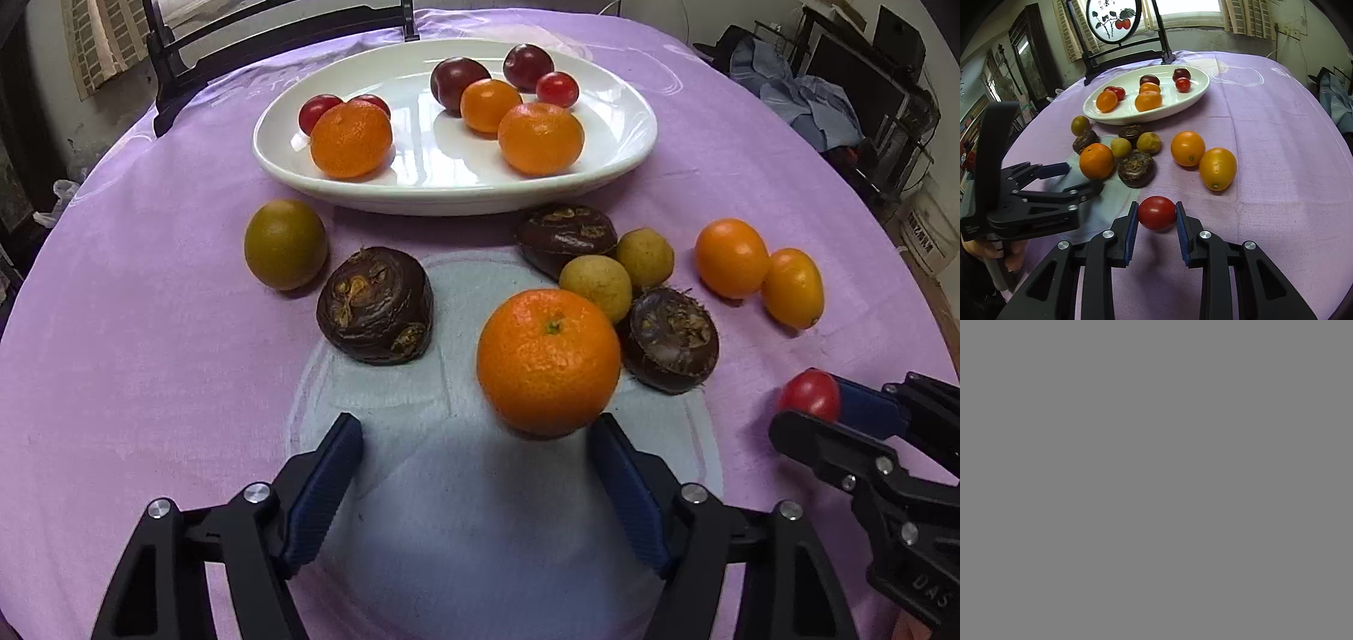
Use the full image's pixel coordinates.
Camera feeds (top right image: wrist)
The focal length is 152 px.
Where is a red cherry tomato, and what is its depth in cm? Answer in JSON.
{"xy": [1156, 213], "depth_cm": 10.6}
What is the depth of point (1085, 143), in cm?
20.5
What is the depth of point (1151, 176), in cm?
15.8
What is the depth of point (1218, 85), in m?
0.267
